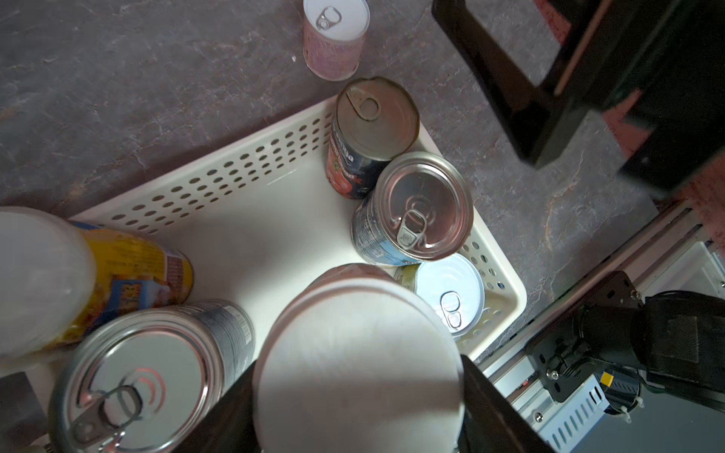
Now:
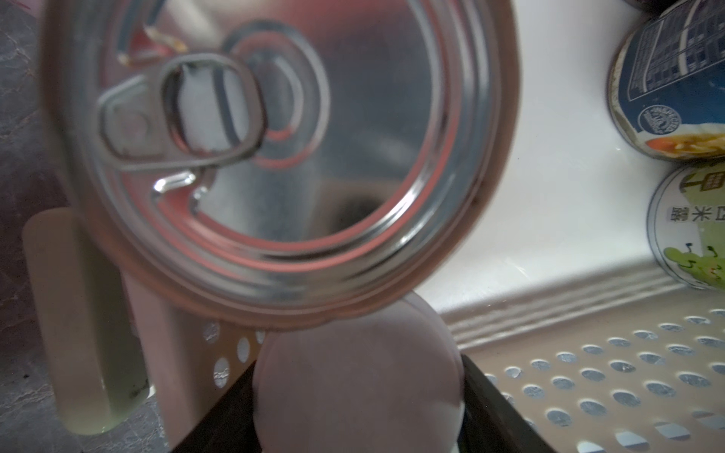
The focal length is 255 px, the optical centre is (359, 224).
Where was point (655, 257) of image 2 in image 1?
hidden
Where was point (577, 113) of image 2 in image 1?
[341, 258]
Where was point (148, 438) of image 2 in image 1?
out of view
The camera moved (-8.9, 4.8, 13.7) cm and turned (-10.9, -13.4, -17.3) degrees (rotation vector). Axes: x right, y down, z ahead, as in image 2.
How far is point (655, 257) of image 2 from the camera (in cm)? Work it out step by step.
Match in image 1: hidden, so can't triangulate
Estimated depth ≈ 15.8 cm
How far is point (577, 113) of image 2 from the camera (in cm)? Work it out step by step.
Match in image 1: (341, 258)
Lens distortion: small
With the camera's turn undone = (341, 258) rotated by (10.9, 13.4, 17.3) degrees = (398, 212)
Shift in x = 398 − 577 = -179 px
Pixels from centre = 398 − 359 = 39 px
Depth = (focal length × move right − pixels from centre × move ahead) / shift = (255 × (-8.9) − 39 × 13.7) / (-179) = (-2269.5 − 534.3) / (-179) = -2803.8 / (-179) = 15.7 cm
